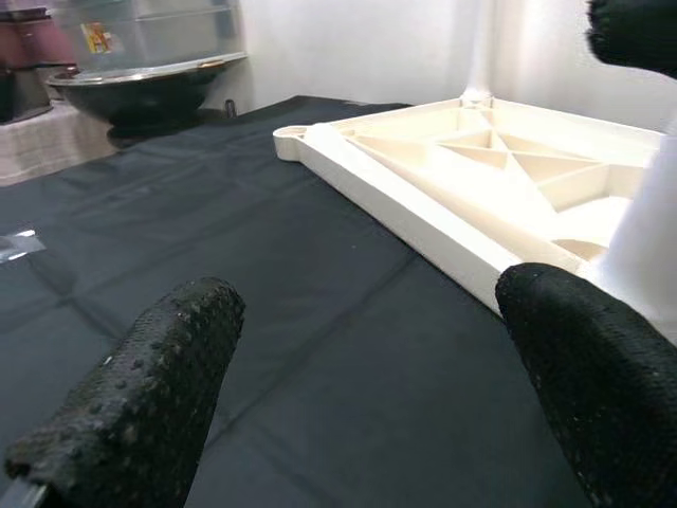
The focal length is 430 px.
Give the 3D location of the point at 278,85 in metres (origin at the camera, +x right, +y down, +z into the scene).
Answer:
(-0.146, -0.377, 0.985)

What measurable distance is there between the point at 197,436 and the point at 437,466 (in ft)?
0.52

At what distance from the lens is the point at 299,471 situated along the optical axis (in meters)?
0.20

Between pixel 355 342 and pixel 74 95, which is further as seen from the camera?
pixel 74 95

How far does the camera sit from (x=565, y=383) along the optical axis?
0.250 feet

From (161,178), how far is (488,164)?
406 millimetres

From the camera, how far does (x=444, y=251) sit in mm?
329

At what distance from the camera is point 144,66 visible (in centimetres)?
83.3

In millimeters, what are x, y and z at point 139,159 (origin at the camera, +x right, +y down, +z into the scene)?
(-304, -135, 638)

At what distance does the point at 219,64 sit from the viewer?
0.90 meters

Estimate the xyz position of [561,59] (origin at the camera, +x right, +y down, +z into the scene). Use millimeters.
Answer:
(341, -295, 664)

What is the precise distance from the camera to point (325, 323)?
0.957 feet

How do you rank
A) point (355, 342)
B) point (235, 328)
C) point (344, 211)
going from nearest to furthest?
point (235, 328) → point (355, 342) → point (344, 211)

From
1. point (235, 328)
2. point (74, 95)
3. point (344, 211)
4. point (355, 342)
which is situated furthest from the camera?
point (74, 95)

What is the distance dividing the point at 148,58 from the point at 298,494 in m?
0.87

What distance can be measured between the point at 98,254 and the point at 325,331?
0.24 meters

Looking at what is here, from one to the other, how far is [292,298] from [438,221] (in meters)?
0.13

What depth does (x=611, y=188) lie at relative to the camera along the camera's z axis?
17.05 inches

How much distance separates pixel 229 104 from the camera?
97.4 cm

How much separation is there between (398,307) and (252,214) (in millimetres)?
210

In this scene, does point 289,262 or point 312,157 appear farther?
point 312,157

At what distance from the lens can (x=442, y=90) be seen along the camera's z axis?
0.79 m
